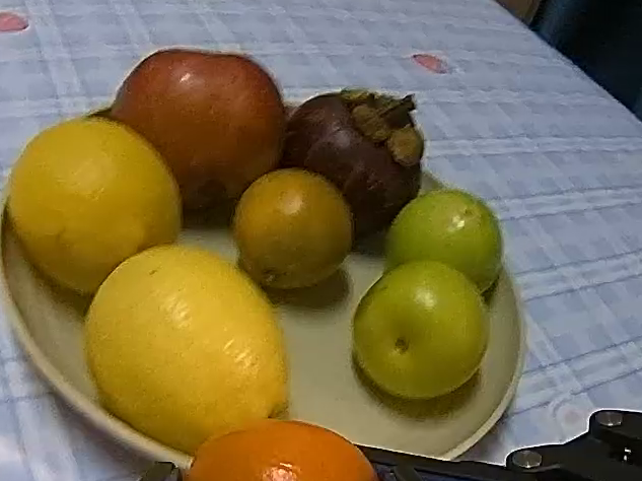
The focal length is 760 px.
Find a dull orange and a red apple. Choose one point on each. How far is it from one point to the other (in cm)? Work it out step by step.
Dull orange: at (293, 228), depth ~ 25.8 cm
Red apple: at (202, 125), depth ~ 26.3 cm
Offset in the image plane ~ 4.9 cm
Depth offset = 26.3 - 25.8 = 0.5 cm
Total distance = sqrt(offset in the image plane**2 + depth offset**2) = sqrt(4.9**2 + 0.5**2) = 4.9 cm
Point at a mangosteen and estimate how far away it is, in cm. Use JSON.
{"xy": [359, 155], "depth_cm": 28.3}
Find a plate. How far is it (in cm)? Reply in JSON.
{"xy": [481, 419], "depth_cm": 24.1}
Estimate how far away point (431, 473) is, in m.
0.15
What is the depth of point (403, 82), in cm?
44.1
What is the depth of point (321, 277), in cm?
26.9
